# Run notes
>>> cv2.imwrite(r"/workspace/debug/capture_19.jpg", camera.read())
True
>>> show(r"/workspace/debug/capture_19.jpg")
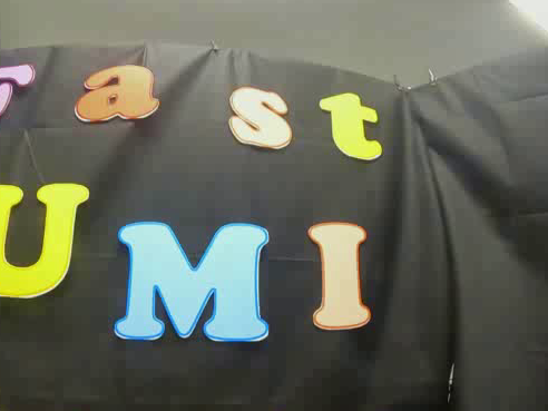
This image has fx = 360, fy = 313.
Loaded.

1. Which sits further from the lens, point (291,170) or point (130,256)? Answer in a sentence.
Point (291,170) is the farther one.
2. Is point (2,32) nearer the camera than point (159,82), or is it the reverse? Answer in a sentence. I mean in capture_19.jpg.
Point (159,82) is nearer the lens.
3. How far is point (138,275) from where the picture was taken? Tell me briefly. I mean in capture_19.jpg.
71.5 centimeters.
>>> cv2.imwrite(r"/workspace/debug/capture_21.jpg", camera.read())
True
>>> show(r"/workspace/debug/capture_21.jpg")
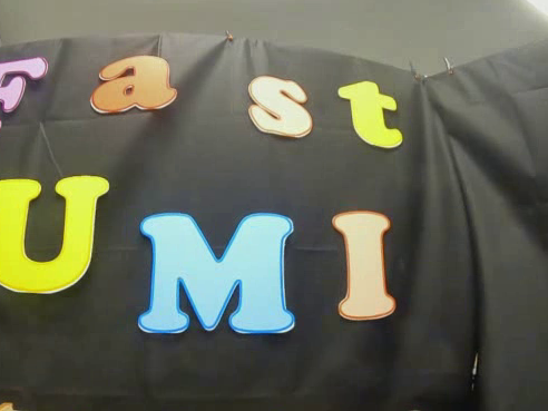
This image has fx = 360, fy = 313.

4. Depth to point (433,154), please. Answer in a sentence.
Point (433,154) sits about 104.3 centimeters away.
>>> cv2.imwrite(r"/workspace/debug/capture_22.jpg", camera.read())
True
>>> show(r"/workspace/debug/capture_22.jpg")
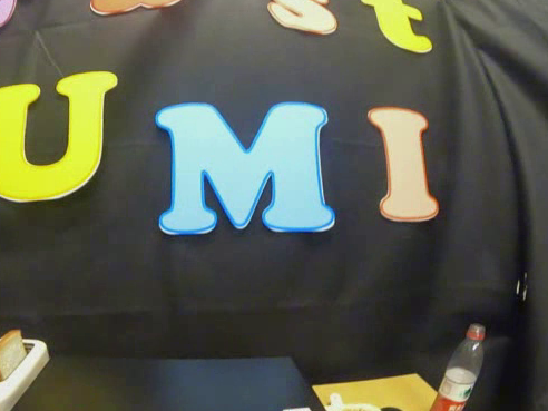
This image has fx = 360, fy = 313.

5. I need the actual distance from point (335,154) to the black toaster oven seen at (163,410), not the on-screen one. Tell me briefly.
Straight line: 63.5 centimeters.
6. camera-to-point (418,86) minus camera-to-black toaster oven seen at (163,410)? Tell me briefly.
Around 57.8 centimeters deeper.
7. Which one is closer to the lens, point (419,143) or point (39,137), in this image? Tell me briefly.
point (39,137)
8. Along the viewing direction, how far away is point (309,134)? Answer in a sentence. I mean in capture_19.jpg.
It's about 105.1 centimeters away.
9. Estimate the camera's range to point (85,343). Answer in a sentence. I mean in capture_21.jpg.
I'd estimate 61.0 centimeters.
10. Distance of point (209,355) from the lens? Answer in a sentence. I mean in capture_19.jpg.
The depth is 70.4 centimeters.
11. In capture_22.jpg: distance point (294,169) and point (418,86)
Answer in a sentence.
The distance is about 48.0 centimeters.
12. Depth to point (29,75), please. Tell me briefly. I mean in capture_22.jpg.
Estimated at 59.3 centimeters.
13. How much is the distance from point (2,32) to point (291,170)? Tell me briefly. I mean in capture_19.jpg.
About 165.1 centimeters apart.
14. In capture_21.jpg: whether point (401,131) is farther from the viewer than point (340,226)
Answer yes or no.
Yes
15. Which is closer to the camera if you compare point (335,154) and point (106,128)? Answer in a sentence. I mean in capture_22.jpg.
Point (106,128) is closer to the camera.
